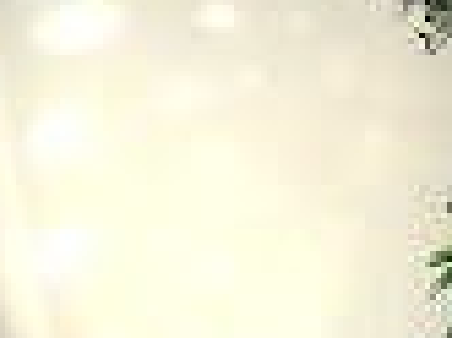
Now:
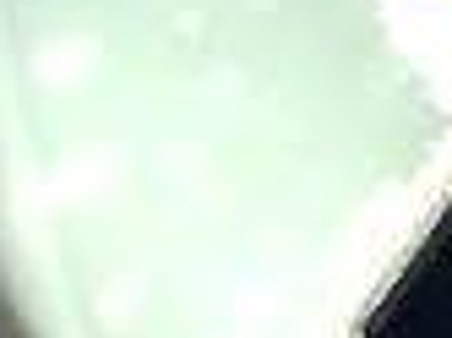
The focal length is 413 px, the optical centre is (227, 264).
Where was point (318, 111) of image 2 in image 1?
[298, 188]
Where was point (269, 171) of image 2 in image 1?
[254, 243]
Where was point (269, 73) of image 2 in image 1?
[254, 153]
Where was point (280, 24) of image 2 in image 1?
[264, 108]
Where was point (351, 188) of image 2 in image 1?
[330, 258]
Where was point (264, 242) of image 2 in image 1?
[249, 310]
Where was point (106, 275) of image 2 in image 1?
out of view
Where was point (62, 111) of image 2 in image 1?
[61, 180]
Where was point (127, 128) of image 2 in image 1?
[122, 199]
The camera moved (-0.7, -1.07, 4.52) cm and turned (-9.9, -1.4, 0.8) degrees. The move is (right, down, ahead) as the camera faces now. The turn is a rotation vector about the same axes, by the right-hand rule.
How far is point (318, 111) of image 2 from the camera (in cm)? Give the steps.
Match in image 1: (298, 188)
Lens distortion: too large to triangulate
Estimated depth ≈ 69.4 cm
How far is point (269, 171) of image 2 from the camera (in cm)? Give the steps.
Match in image 1: (254, 243)
Lens distortion: small
Corrected for the turn = (254, 243) rotated by (9.9, 1.4, -0.8) degrees = (264, 170)
Shift in x = 264 - 269 = -5 px, too small to triangulate
Estimated depth ≈ 84.1 cm
